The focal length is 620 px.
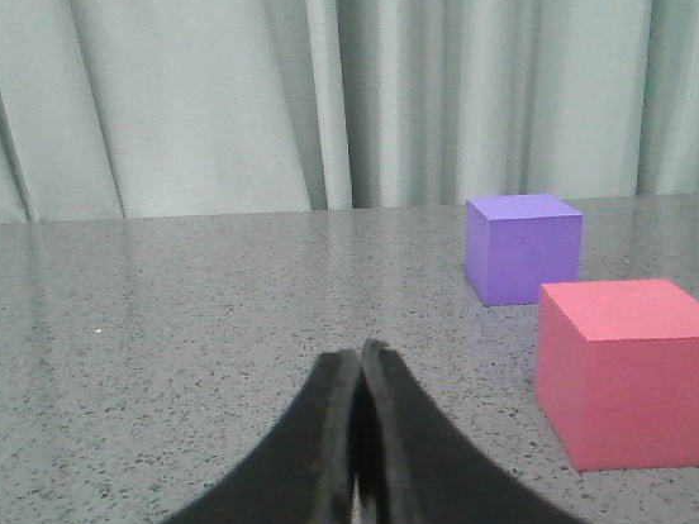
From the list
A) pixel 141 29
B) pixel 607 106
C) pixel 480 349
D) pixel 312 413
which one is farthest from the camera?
pixel 607 106

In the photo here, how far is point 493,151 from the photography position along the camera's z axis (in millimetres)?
650

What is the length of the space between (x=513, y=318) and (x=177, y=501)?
0.749 feet

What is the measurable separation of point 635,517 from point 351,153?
48.8 cm

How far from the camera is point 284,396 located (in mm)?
314

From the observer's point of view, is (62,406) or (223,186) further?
(223,186)

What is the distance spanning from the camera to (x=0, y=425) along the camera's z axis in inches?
11.84

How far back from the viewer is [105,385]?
332 millimetres

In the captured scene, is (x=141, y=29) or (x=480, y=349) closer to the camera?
(x=480, y=349)

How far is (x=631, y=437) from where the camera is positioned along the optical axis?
24.7 cm

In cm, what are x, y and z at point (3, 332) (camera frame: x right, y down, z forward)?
(-22.0, 4.4, 40.2)

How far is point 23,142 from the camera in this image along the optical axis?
615 mm

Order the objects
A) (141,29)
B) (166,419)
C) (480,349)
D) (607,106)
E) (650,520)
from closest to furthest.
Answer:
(650,520) → (166,419) → (480,349) → (141,29) → (607,106)

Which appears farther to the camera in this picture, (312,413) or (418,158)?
(418,158)

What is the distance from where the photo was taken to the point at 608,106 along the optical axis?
0.639 m

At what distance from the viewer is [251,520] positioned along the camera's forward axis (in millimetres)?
62

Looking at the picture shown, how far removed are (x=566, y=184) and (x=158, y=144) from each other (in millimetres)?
434

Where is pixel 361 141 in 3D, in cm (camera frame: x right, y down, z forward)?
(1.3, -12.8, 65.2)

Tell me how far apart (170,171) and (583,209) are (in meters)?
0.423

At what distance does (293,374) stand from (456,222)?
31.1 centimetres

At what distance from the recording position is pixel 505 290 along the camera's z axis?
405 millimetres

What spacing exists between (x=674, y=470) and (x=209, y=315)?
278mm

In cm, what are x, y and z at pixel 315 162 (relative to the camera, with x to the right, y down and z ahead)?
(-3.6, -10.5, 65.5)
